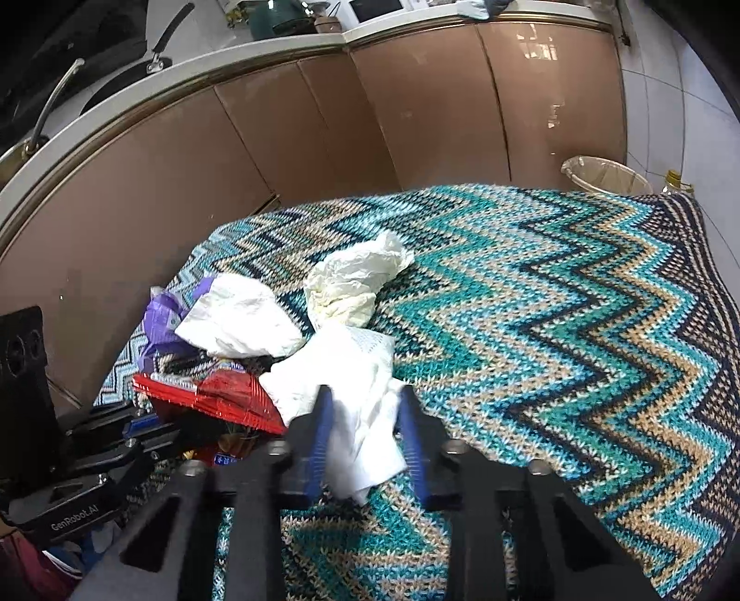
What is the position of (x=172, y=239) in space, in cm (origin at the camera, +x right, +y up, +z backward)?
(-32.7, 14.0, -38.7)

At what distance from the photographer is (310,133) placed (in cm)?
61.0

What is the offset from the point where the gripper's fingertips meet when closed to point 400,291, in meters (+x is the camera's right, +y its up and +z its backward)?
(0.019, 0.055, -0.037)

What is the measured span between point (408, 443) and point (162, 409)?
11.2 centimetres

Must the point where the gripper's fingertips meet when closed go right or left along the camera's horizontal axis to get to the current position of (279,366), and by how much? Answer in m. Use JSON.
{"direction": "left", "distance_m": 0.045}

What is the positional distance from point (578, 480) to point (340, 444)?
9.9 centimetres

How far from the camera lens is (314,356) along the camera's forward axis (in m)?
0.136

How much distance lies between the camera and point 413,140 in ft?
2.874

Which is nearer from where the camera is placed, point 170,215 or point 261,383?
point 261,383

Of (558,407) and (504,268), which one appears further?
(504,268)

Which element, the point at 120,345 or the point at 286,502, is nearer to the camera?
the point at 286,502

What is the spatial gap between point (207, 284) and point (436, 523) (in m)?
0.217

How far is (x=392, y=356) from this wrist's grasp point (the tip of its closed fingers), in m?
0.024

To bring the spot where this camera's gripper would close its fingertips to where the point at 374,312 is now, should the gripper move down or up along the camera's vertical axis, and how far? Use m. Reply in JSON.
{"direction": "up", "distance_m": 0.042}

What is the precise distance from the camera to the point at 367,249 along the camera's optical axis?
15.5cm

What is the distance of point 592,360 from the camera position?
99mm

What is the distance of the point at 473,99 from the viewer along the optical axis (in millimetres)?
654

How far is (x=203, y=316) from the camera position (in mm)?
159

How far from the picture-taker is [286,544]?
9.4 centimetres

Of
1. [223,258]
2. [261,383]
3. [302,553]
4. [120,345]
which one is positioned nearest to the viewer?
[302,553]

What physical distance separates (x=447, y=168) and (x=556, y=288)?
983 mm

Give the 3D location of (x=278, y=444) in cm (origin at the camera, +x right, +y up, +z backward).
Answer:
(-2.7, -3.8, -7.9)

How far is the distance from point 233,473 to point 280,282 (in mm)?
171

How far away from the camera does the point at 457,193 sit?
20.1 centimetres

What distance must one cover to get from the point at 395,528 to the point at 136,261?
484 mm

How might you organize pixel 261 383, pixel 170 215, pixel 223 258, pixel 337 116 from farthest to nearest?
pixel 337 116
pixel 170 215
pixel 223 258
pixel 261 383

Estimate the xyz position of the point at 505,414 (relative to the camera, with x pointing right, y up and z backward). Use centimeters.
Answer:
(5.7, -3.8, -10.3)
